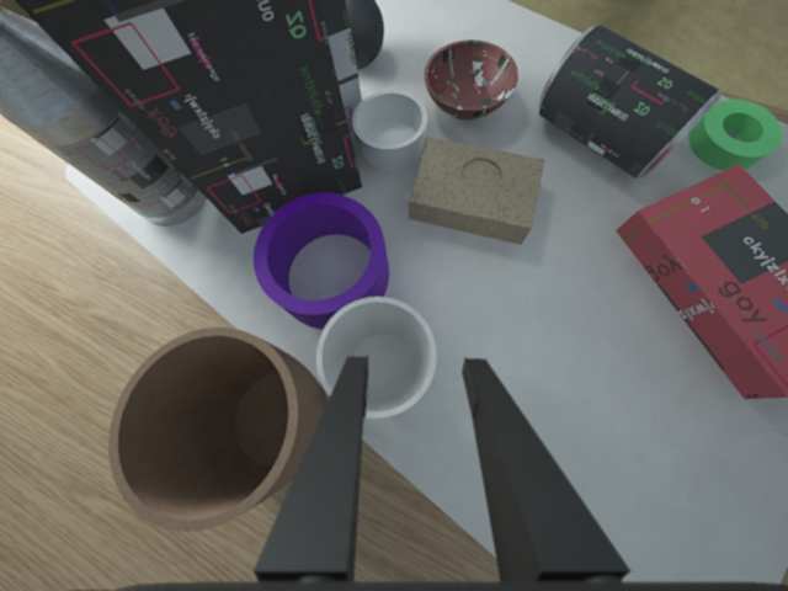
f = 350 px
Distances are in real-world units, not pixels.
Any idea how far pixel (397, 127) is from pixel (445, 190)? About 9.9 centimetres
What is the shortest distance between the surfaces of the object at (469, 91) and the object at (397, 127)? About 1.2 centimetres
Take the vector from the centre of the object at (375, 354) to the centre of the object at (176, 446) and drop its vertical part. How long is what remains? About 8.6 centimetres
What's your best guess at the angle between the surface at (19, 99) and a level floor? About 59°
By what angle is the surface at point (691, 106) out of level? About 19°
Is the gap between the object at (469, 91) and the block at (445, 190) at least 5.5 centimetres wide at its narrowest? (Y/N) N
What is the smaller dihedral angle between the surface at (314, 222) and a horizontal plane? About 90°
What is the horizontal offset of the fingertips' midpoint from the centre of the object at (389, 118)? About 23.0 centimetres
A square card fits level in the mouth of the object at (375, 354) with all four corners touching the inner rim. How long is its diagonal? About 6.7 centimetres
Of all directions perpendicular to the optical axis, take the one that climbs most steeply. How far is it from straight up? About 71°
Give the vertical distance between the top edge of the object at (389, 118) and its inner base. About 2.9 centimetres
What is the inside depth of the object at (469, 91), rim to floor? About 2.7 centimetres
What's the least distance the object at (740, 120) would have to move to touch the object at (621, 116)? About 1.9 centimetres
